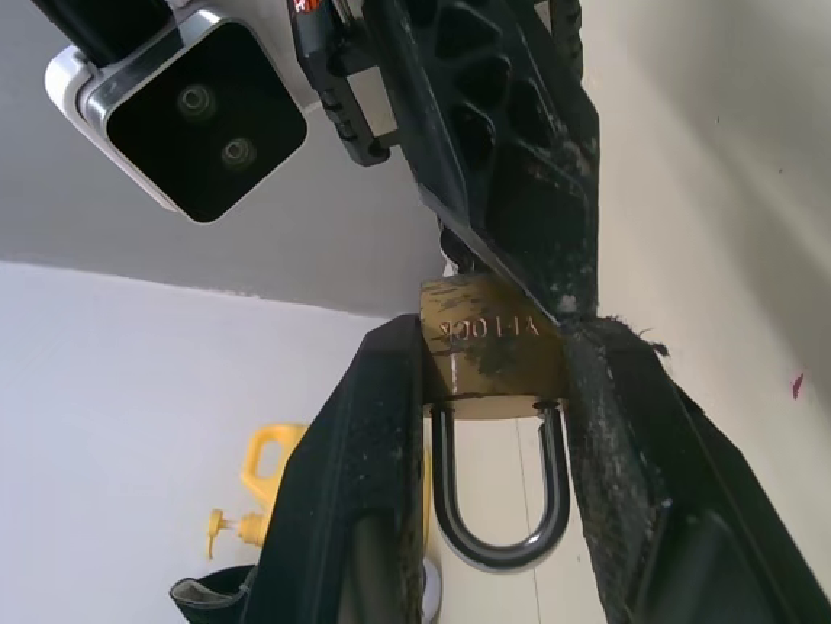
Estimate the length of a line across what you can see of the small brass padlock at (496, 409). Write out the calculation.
Real size ≈ 4.7 cm
Edge pixels: (491, 275), (502, 571)
Size in pixels = √((502 - 491)² + (571 - 275)²) = 296 px
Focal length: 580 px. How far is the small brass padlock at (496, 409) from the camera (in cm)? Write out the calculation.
Depth = focal length × real size / size in pixels = 580 × 4.7 / 296 = 9.2 cm
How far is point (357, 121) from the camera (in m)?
0.14
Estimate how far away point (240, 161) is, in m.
0.15
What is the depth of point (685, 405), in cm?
6.8
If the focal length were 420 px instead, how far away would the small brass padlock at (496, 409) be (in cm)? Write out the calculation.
Depth = focal length × real size / size in pixels = 420 × 4.7 / 296 = 6.7 cm
